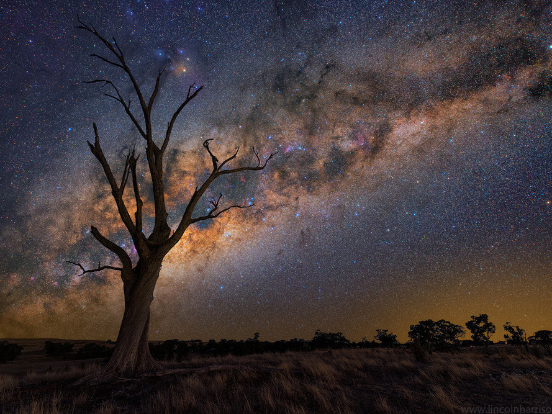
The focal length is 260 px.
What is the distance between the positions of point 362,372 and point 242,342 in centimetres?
2319

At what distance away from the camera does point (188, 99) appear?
11.2 meters

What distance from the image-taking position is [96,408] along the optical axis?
5306 mm

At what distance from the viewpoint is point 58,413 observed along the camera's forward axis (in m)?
4.67

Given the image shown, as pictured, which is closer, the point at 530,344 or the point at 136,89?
the point at 136,89

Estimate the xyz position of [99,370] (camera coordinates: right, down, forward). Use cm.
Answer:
(-496, 457, 714)

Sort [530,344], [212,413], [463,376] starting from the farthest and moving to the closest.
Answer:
[530,344] → [463,376] → [212,413]

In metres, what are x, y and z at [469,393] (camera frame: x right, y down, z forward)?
(4.73, 4.59, 6.52)

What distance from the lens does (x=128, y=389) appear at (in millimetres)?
6512

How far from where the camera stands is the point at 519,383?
6892 mm

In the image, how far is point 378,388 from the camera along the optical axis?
6979 millimetres

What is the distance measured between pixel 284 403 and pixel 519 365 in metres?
11.1

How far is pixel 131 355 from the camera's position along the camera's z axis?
7825 mm

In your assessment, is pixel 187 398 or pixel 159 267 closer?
pixel 187 398

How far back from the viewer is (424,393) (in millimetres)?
6442

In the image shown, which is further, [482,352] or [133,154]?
[482,352]

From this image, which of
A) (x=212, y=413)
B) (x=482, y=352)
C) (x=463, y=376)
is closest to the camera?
(x=212, y=413)

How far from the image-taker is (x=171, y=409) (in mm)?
5277

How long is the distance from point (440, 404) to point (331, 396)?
2188mm

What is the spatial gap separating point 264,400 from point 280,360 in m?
8.83

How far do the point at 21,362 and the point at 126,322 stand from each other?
1768cm

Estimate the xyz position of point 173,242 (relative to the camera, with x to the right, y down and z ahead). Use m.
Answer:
(-3.82, 1.31, 9.54)

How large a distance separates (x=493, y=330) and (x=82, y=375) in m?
82.7
